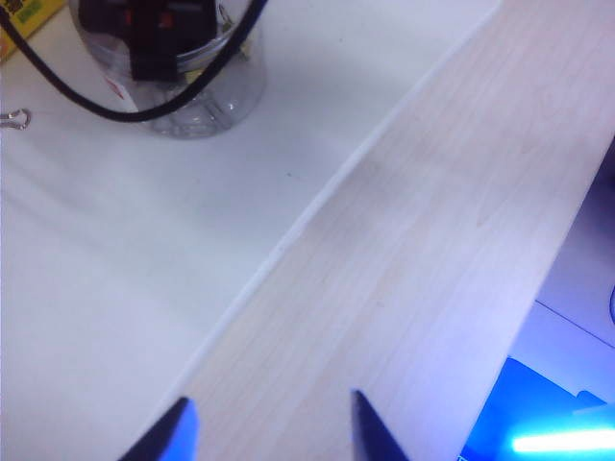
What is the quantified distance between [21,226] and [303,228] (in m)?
0.16

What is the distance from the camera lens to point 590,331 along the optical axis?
1.09 m

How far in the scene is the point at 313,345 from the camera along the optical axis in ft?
0.96

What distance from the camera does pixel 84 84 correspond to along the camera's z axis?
28.7cm

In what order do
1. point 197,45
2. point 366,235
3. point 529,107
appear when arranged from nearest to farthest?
point 197,45
point 366,235
point 529,107

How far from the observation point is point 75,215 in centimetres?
25.6

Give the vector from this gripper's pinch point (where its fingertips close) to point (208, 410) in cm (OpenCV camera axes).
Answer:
(-5.9, 7.5, 18.2)

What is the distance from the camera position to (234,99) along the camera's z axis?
275 mm

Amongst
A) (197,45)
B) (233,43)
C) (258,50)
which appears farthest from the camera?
(258,50)

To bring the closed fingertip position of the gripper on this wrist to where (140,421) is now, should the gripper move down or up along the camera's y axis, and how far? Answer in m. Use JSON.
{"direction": "down", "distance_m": 0.057}

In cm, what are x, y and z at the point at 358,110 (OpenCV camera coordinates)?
(2.8, -8.0, 28.7)

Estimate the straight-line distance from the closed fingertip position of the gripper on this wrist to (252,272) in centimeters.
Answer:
15.5

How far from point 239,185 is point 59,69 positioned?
150mm

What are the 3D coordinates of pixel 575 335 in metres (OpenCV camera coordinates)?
(0.642, 0.258, 1.086)

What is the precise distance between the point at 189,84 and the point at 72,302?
13.5 centimetres

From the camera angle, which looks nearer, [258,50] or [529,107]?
[258,50]

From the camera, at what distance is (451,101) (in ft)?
1.20

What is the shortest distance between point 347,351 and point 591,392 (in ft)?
3.36

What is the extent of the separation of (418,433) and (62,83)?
31.9cm

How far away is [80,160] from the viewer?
10.55 inches

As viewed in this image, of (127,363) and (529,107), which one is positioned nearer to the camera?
(127,363)

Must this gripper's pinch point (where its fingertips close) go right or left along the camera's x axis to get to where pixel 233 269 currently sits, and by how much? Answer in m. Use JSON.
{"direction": "left", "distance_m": 0.038}

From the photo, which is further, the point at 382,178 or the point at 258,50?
the point at 382,178

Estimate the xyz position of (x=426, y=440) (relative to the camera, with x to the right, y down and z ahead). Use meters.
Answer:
(0.069, 0.130, 0.273)

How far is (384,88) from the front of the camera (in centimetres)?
29.4

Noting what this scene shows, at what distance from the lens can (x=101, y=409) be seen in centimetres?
22.0

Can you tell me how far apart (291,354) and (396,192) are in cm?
14.3
